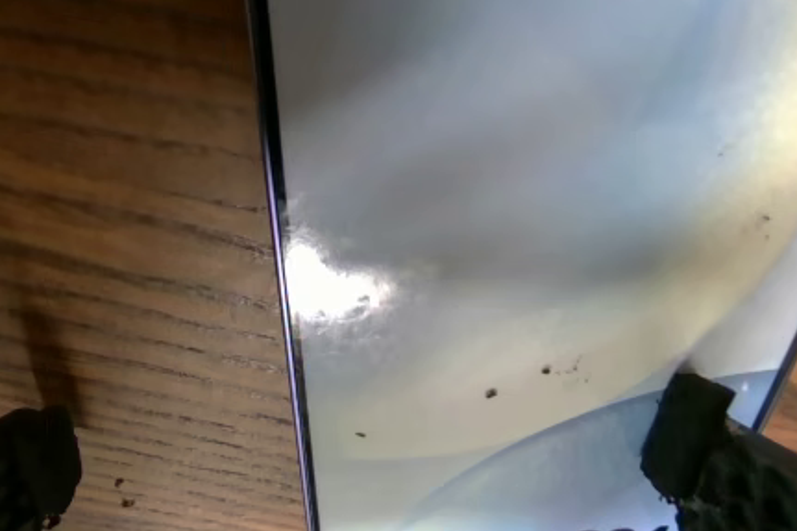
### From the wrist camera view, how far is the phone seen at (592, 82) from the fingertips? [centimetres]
approx. 6.5 centimetres

